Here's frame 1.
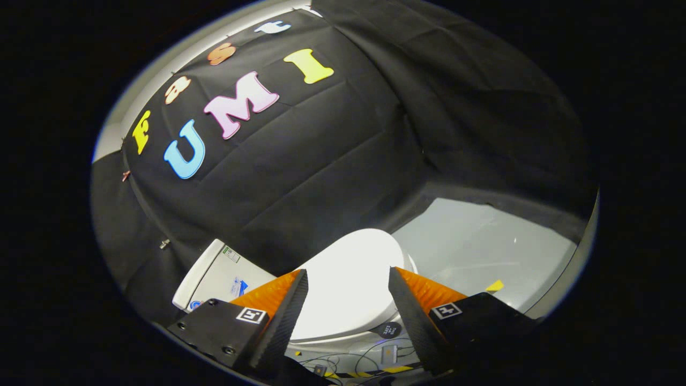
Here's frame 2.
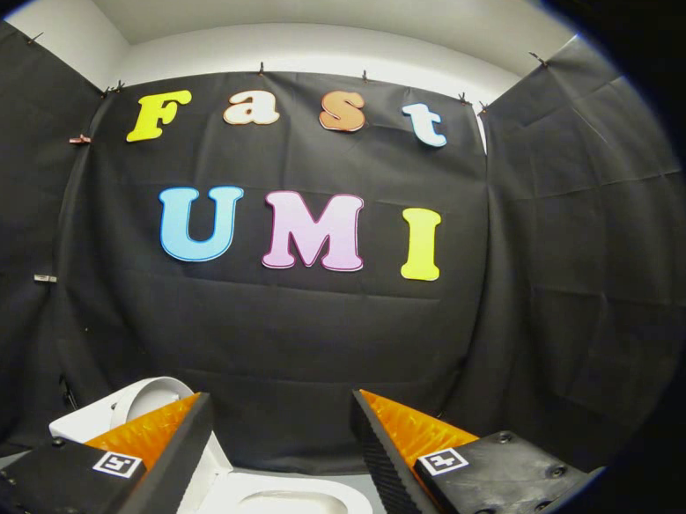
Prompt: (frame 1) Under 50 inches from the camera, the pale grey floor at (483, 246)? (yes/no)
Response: Yes

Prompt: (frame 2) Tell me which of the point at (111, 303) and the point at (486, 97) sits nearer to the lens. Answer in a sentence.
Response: The nearer to the camera, of the point at (111, 303) and the point at (486, 97), is the point at (111, 303).

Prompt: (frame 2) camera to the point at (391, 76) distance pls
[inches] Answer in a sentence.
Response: The point at (391, 76) has a depth from the camera of 52.1 inches.

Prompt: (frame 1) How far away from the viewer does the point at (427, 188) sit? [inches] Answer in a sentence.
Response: The estimated depth of the point at (427, 188) from the camera is 39.8 inches.

